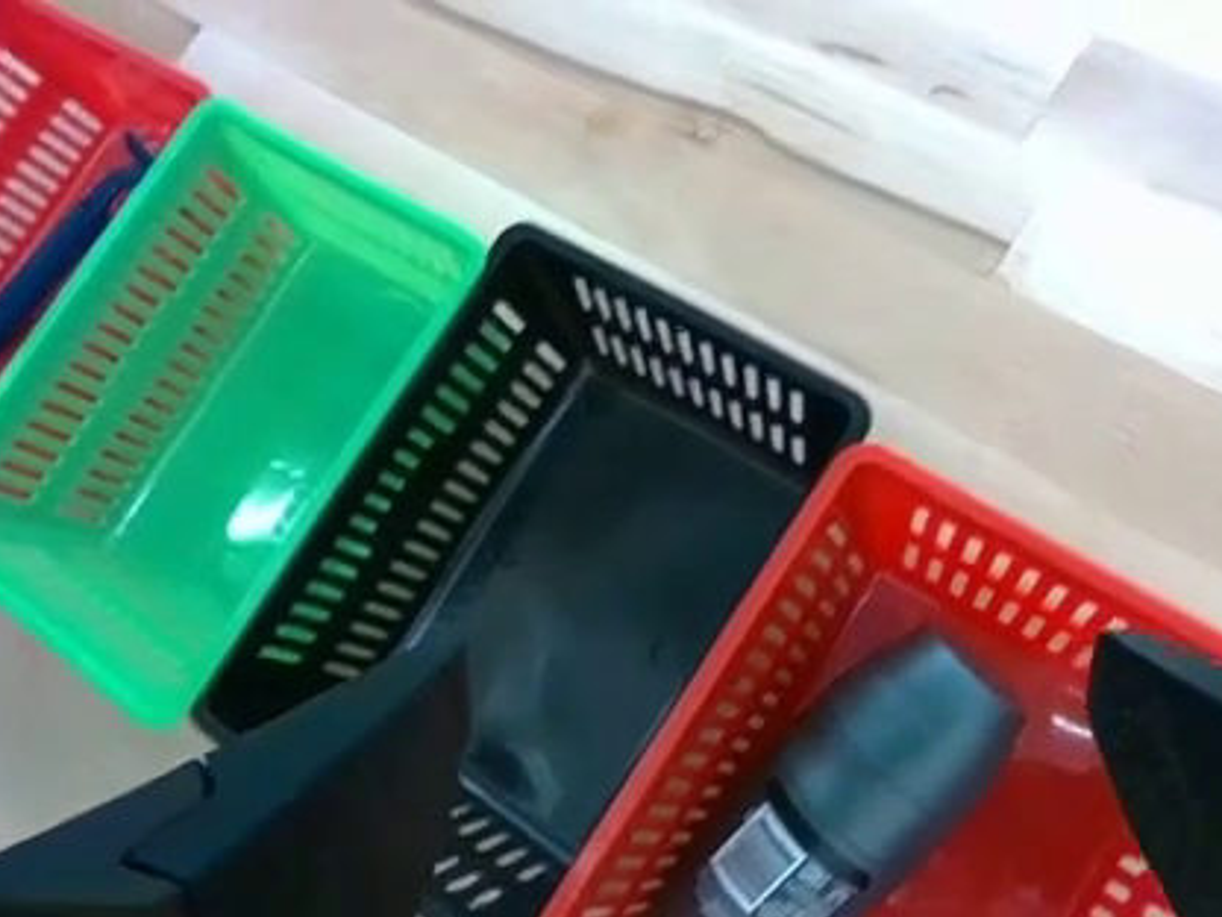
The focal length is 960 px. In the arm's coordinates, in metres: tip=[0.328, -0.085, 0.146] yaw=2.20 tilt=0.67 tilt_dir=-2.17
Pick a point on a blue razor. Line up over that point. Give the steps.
Blue razor: pixel (48, 257)
Spot straight below the gripper: (892, 732)
Error right in the image: about -0.296 m
Error up in the image: about 0.173 m
Image right, in the arm's axes = (cos(yaw), sin(yaw)) = (cos(2.20), sin(2.20)) = (-0.589, 0.808)
Image up, in the arm's axes = (-sin(yaw), cos(yaw)) = (-0.808, -0.589)
Move = error right * image right + error up * image up = -0.296 * (-0.589, 0.808) + 0.173 * (-0.808, -0.589) = (0.035, -0.341) m
Goal = tip + move = (0.328, -0.085) + (0.035, -0.341) = (0.363, -0.426) m
Length of the move = sqrt(0.035^2 + (-0.341)^2) = 0.343 m
Lined up to begin with (within 0.02 m)? 0.343 >= 0.02, so no
